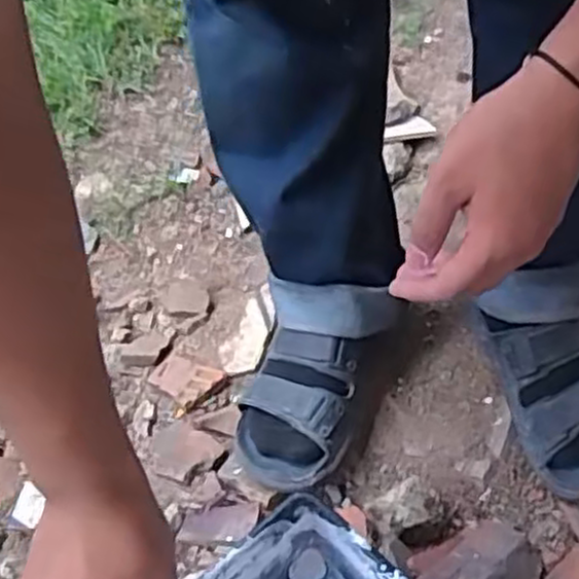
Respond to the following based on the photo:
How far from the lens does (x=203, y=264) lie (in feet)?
2.975

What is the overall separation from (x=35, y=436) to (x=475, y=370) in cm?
50.5

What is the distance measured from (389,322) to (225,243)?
0.960 feet

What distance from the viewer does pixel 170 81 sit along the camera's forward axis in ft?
3.654

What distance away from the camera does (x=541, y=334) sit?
0.656 meters

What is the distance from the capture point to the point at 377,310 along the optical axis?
0.683 metres

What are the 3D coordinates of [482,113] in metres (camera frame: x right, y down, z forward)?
(0.089, -0.077, 0.357)

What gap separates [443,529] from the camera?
0.638 metres

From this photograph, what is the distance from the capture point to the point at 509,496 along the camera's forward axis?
0.651m

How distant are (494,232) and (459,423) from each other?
391mm

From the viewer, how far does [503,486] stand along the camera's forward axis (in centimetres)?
65.7

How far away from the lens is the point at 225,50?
576 millimetres

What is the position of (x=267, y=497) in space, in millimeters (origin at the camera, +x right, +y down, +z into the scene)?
(-18, 181, 643)

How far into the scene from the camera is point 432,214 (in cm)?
37.3

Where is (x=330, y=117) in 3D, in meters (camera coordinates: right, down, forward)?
(0.032, -0.118, 0.579)

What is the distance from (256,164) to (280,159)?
0.023 m
